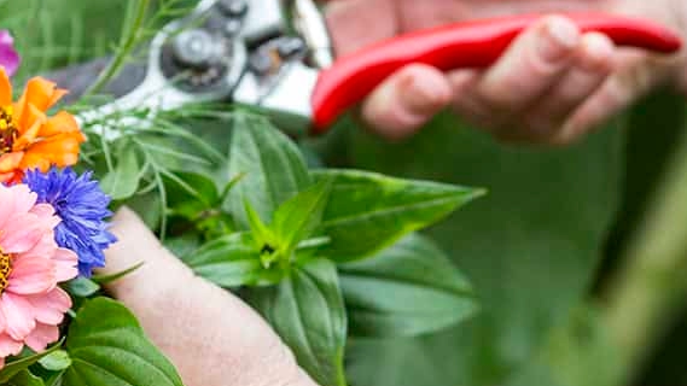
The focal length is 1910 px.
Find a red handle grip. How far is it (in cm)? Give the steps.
Location: (459, 52)
Edges: (316, 81), (679, 35)
Span in the image = √((679 - 316)² + (81 - 35)²) = 366 px
Physical span ≈ 13.8 cm
Distance from the camera = focal length · physical span / span in the image = 1910 · 13.8 / 366 = 72.0 cm
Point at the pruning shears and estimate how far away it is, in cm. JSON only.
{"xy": [293, 34], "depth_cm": 72.1}
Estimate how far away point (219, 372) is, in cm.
59.2
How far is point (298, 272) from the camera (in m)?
0.637
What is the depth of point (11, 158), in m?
0.567
